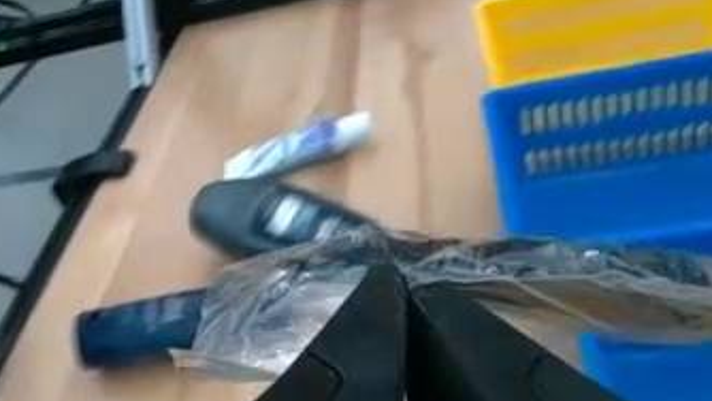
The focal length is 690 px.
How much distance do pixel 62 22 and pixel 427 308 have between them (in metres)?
0.738

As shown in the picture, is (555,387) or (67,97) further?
(67,97)

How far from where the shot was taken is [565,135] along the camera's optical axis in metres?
0.352

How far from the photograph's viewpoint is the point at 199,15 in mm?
666

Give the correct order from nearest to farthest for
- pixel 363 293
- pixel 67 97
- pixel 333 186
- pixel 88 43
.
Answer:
pixel 363 293 → pixel 333 186 → pixel 88 43 → pixel 67 97

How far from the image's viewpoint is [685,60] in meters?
0.327

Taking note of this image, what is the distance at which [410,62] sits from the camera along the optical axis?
0.508 m

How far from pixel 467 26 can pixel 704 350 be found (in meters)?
0.324

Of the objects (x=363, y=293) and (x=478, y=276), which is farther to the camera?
(x=478, y=276)

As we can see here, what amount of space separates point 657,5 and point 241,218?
282 millimetres

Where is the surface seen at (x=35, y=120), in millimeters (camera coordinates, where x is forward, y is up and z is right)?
(2646, 315, -1266)

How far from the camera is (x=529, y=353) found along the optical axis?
0.246 feet

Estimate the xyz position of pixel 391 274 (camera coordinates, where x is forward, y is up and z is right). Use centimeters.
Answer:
(10.1, -1.1, 0.5)

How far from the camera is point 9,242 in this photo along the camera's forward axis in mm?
2029

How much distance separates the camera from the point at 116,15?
0.698 metres

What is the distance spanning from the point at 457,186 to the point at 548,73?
112mm

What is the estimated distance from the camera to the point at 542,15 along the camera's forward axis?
0.426 metres

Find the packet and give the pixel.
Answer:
(606, 293)
